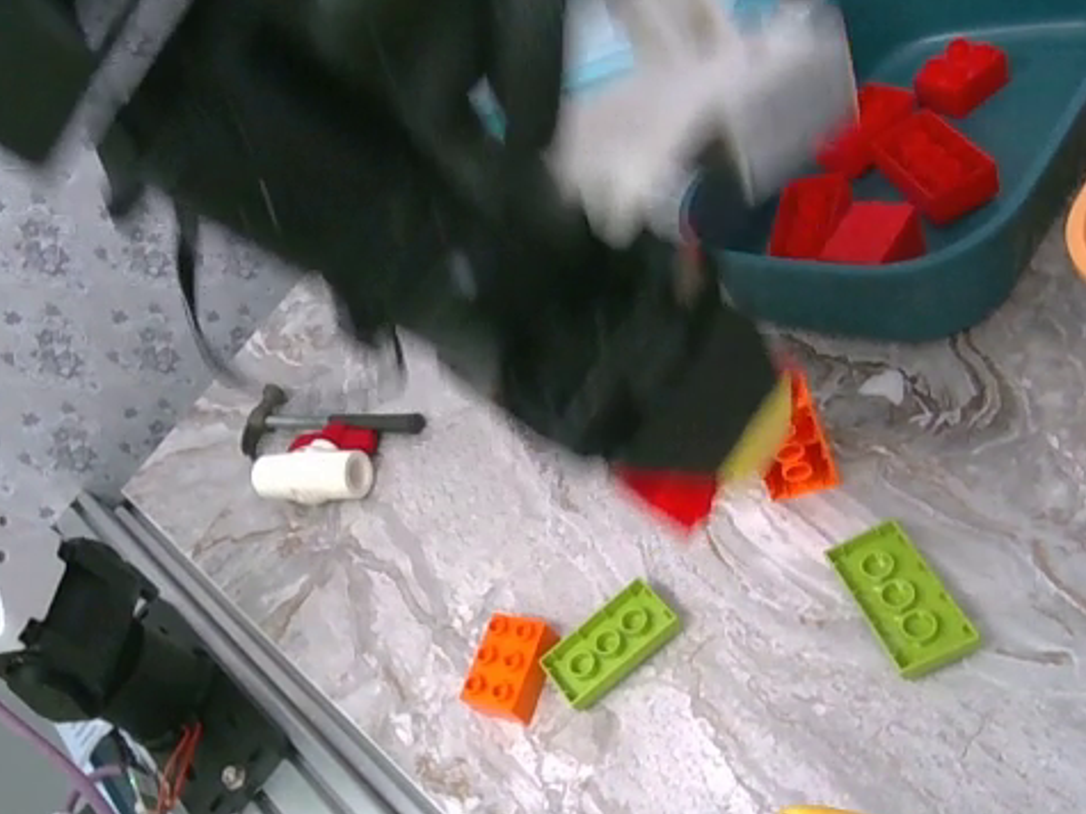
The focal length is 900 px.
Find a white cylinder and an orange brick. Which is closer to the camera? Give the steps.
White cylinder: pixel (312, 476), depth ≈ 58.0 cm
Orange brick: pixel (506, 682), depth ≈ 42.6 cm
Comparison: 42.6 < 58.0
Closer to the camera: orange brick
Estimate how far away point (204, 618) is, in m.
0.616
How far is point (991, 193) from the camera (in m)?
0.439
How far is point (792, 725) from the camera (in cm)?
36.6
